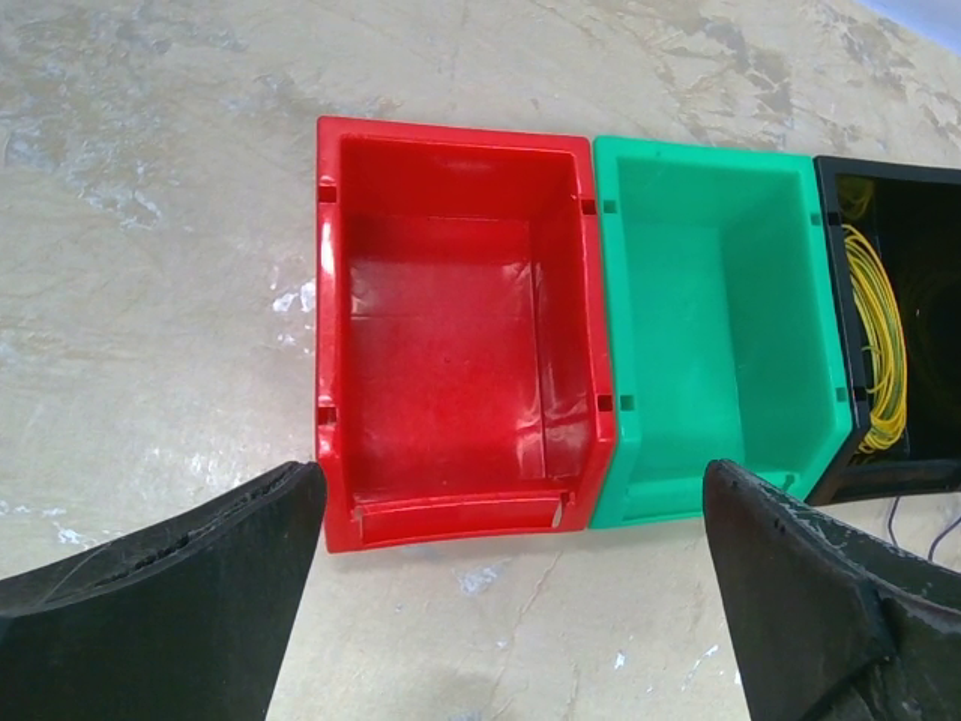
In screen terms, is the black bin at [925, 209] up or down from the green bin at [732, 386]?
up

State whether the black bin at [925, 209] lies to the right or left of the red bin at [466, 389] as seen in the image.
right

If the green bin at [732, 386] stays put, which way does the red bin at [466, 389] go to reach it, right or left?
right

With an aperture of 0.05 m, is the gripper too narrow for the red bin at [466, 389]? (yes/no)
yes

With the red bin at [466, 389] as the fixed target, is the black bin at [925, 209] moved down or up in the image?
down

